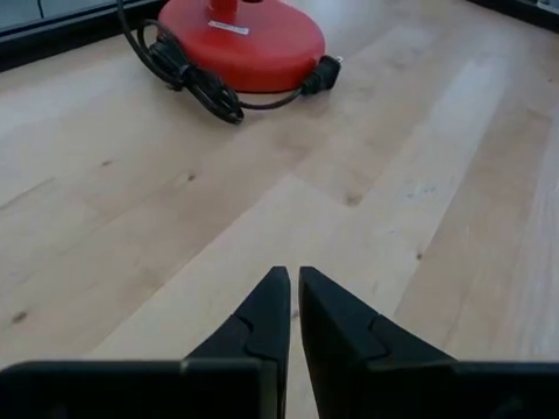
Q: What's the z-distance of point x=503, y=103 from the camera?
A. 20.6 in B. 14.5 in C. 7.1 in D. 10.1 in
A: B
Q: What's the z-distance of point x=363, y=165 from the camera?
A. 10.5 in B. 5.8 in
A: A
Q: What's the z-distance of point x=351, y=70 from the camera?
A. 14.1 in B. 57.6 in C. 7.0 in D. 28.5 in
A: A
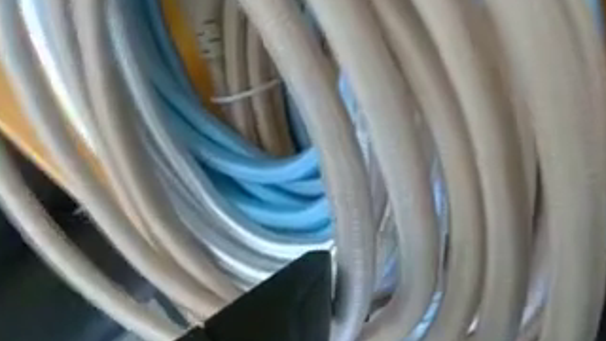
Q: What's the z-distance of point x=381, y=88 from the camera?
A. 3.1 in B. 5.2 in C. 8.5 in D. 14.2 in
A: A
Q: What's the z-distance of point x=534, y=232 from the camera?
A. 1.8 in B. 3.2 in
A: B
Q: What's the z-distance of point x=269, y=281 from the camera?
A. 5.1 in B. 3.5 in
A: B
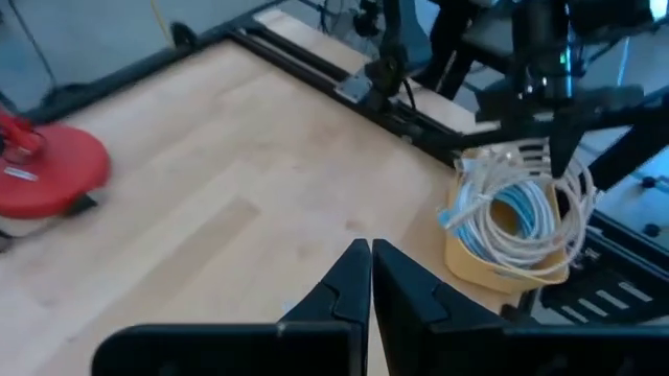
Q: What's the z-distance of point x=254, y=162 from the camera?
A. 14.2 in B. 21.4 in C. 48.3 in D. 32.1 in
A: B
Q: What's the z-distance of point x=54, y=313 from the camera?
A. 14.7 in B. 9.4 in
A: A
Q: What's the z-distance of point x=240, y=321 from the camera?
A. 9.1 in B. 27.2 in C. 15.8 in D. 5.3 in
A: C
